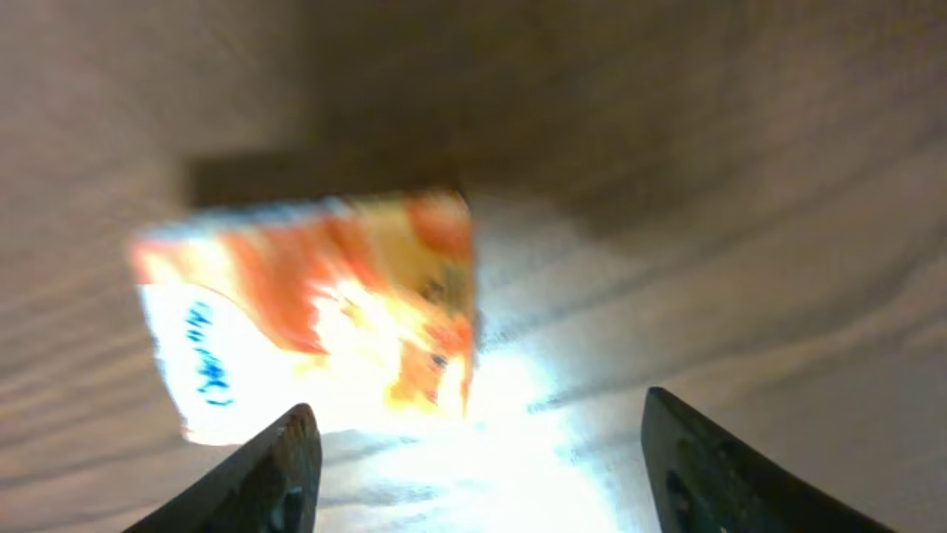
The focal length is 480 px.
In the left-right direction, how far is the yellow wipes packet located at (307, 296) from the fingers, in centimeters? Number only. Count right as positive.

-3.7

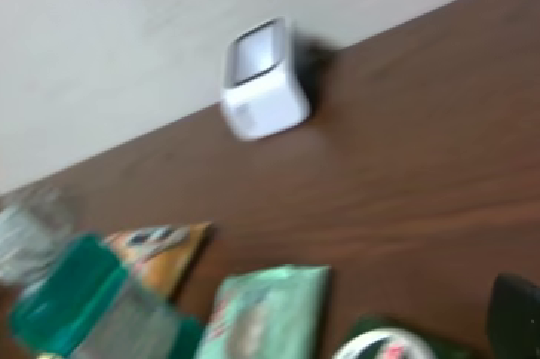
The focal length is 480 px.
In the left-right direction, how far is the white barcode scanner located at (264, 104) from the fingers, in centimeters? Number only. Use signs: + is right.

3.1

